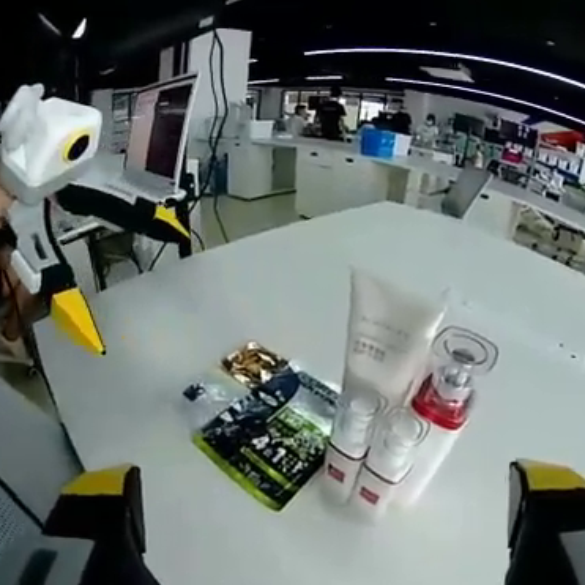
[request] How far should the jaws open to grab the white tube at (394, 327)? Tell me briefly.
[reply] Approximately 2.0 inches.
